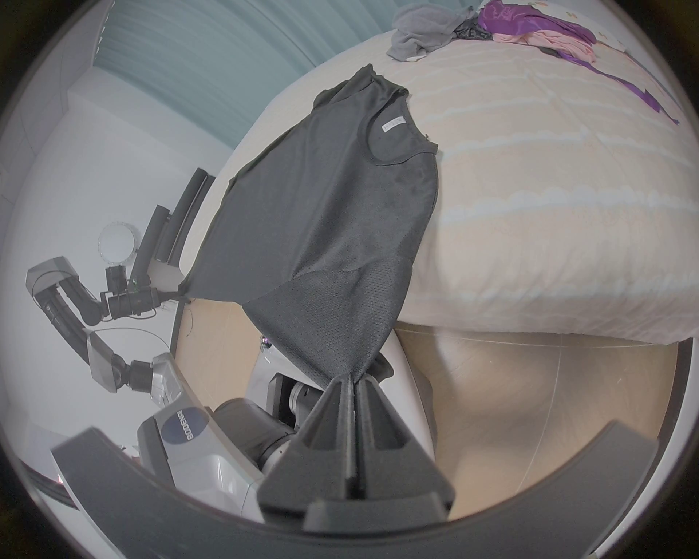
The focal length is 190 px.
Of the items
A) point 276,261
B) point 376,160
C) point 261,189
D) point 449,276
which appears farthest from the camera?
point 261,189

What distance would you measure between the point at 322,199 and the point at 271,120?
2.585ft

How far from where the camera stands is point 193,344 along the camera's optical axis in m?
1.457

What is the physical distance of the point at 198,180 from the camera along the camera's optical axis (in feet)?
5.647

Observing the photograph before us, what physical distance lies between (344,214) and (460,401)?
20.20 inches

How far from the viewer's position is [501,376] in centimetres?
35.5

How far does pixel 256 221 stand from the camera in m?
0.309

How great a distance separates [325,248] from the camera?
19.9 cm

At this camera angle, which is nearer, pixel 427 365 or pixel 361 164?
pixel 361 164

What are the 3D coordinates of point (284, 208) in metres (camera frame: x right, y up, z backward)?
(-0.099, 0.107, -0.268)

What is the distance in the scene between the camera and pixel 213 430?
0.552 ft

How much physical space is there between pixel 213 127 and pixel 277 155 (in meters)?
2.504

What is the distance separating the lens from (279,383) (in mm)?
437

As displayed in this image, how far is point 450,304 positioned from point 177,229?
2556 mm

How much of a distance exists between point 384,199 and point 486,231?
9.8 centimetres

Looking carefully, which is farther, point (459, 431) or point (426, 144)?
point (459, 431)

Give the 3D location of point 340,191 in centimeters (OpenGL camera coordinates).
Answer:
(-0.9, 9.8, -20.0)

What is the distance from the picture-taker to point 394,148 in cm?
18.4

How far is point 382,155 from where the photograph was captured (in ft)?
0.629

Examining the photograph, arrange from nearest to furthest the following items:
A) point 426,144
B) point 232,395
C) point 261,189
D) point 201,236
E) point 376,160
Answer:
point 426,144
point 376,160
point 261,189
point 201,236
point 232,395

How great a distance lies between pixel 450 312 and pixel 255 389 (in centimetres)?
51.9

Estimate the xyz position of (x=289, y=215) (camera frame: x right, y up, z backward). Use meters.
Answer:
(-0.086, 0.091, -0.256)

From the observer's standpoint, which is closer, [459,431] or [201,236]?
[459,431]
